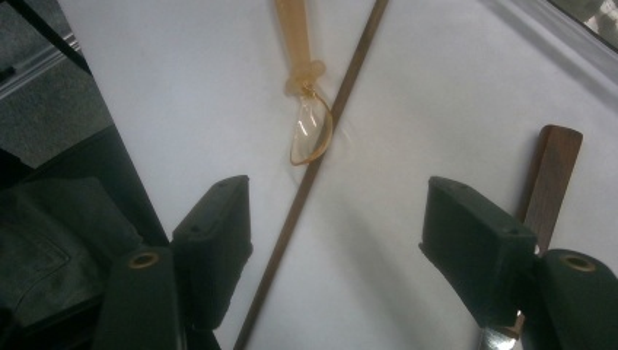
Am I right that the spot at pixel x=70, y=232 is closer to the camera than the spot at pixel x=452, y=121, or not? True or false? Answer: false
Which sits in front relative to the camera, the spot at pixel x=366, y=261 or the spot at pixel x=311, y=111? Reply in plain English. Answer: Going with the spot at pixel x=366, y=261.
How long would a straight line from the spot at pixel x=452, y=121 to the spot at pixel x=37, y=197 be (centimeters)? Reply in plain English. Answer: My estimate is 30.0 centimetres.
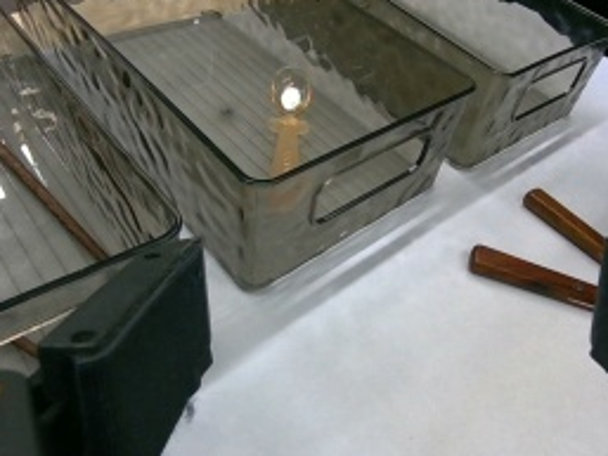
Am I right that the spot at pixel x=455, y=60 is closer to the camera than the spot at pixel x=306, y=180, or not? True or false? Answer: false
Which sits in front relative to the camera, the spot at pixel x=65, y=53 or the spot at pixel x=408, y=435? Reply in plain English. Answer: Going with the spot at pixel x=408, y=435.
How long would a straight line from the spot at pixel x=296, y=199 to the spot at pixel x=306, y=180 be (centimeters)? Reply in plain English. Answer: My estimate is 1.1 centimetres.
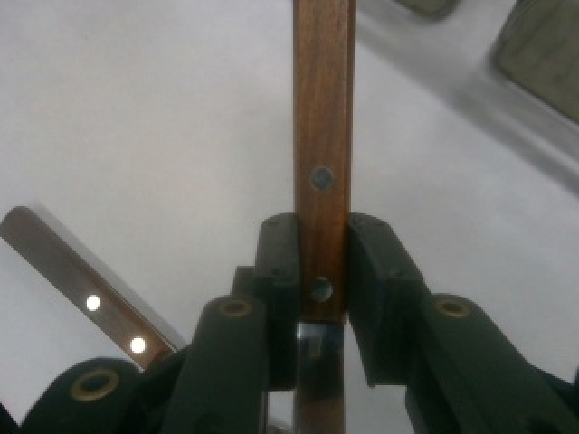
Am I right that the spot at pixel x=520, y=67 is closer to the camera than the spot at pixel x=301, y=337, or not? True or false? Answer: false
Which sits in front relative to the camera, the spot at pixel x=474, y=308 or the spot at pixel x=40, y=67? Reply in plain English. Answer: Going with the spot at pixel x=474, y=308.
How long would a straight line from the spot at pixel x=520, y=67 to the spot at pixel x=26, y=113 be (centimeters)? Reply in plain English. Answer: My estimate is 22.6 centimetres.
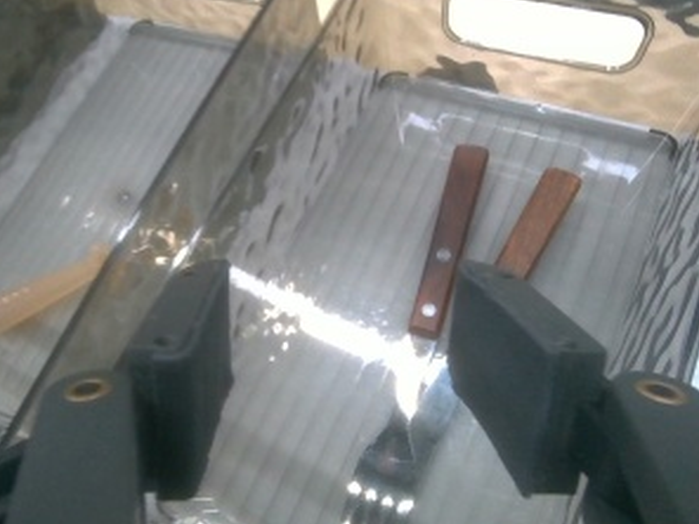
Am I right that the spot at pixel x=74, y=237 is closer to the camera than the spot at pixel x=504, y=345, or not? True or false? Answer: false
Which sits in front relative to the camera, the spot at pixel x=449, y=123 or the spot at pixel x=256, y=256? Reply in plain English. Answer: Going with the spot at pixel x=256, y=256.
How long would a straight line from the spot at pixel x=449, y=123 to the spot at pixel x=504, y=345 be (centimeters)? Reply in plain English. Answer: My estimate is 21.3 centimetres.
